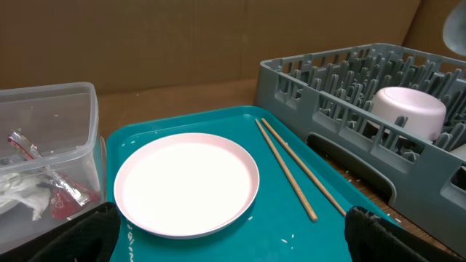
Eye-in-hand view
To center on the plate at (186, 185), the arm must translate left.
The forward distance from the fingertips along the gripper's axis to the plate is 0.18 meters.
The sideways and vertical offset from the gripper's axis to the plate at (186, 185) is 0.06 meters left and 0.13 meters down.
